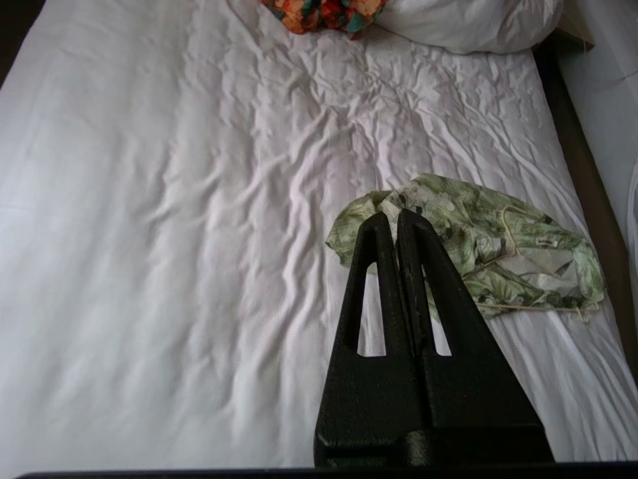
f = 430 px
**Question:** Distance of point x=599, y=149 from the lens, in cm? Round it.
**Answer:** 160 centimeters

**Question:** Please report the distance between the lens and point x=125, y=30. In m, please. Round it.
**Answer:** 0.75 meters

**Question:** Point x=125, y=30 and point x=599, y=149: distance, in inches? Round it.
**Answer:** 66 inches

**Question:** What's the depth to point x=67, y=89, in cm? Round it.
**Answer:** 66 centimeters

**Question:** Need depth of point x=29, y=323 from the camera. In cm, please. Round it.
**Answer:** 51 centimeters

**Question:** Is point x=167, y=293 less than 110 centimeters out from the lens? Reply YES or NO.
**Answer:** YES

